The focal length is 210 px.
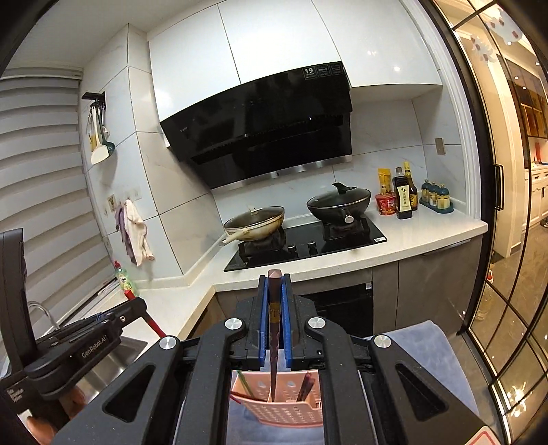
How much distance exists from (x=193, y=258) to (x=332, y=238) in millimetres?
705

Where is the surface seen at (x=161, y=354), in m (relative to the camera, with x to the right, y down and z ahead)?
(-0.040, 0.043, 0.057)

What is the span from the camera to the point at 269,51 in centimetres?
69.7

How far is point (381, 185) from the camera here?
117.8 centimetres

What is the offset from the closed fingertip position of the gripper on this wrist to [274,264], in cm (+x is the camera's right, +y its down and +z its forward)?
(-0.3, 11.4, 79.5)

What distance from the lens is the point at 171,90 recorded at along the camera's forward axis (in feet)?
2.638

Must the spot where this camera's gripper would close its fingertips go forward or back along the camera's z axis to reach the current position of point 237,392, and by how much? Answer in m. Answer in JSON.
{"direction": "forward", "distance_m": 0.168}

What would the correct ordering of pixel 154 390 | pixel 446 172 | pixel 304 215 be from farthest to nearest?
1. pixel 304 215
2. pixel 446 172
3. pixel 154 390

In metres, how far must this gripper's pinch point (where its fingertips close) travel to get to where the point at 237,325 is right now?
0.056

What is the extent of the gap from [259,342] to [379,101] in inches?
56.63

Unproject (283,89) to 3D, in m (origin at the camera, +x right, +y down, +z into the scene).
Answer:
(0.034, -0.603, 0.766)

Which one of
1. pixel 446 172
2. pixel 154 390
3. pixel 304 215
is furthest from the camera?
pixel 304 215

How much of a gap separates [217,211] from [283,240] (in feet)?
1.801

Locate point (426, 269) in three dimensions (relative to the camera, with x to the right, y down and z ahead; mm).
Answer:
(656, 173, 742)

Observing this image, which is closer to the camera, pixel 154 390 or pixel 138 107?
pixel 154 390

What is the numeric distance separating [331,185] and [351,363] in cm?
128.8

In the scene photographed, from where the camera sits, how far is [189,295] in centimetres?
83.8

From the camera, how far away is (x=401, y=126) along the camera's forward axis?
1.063 meters

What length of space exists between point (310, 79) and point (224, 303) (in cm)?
107.2

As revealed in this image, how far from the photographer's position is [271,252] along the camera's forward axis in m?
1.039

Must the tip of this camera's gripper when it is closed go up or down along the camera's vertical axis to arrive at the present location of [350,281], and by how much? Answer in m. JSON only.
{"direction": "down", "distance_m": 0.174}

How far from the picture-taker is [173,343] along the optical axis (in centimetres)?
6.3

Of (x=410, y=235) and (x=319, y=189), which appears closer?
(x=410, y=235)

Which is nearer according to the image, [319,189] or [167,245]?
[167,245]

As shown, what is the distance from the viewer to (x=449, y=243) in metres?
0.674

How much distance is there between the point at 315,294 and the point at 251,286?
0.887ft

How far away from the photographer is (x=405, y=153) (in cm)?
111.4
